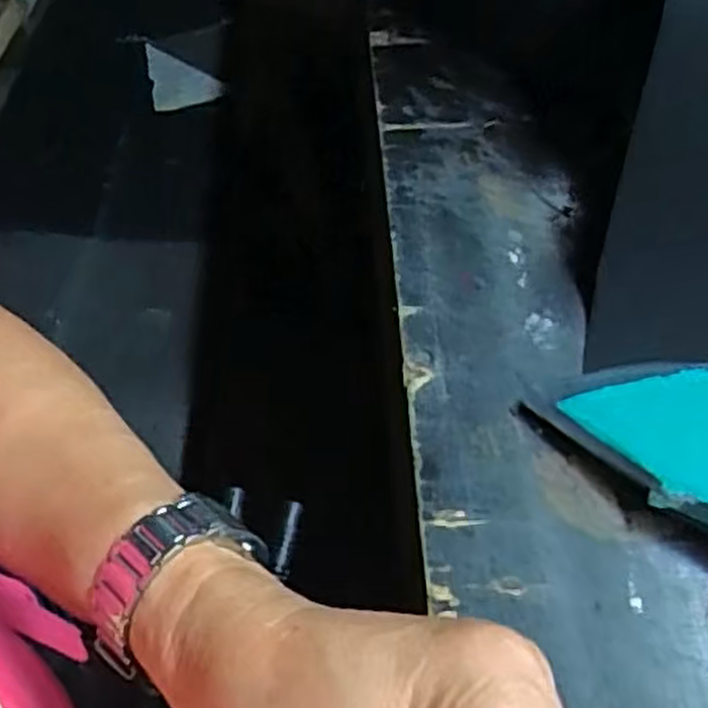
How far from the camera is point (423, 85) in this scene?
19.14 inches

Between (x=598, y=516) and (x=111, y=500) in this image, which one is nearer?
(x=111, y=500)

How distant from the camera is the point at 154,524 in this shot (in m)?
0.23

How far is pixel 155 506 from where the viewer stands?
23.7cm

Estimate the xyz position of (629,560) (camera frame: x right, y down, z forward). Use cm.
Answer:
(10.3, 7.7, 32.3)

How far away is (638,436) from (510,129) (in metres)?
0.20

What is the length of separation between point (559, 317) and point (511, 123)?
137 mm

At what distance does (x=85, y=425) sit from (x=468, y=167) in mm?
266

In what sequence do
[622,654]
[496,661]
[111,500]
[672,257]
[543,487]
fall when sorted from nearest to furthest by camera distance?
[496,661]
[111,500]
[622,654]
[543,487]
[672,257]

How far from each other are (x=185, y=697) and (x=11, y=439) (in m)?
0.11

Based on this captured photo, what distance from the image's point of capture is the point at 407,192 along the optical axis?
0.43 metres

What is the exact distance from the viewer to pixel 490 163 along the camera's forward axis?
446mm

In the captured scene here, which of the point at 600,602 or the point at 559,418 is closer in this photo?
the point at 600,602

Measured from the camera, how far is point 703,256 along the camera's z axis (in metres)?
0.39

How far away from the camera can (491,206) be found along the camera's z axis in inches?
16.75

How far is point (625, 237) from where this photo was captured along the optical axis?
0.40m

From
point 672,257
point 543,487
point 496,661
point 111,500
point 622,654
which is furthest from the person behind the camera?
point 672,257

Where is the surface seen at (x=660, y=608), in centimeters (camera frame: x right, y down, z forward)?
(10.9, 9.1, 31.2)

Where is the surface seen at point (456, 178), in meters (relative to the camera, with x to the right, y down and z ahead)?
(0.053, -0.095, 0.437)

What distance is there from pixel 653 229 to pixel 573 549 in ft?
0.53

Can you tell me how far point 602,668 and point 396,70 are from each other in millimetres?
351

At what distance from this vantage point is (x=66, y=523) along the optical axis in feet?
0.78

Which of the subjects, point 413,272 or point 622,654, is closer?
point 622,654
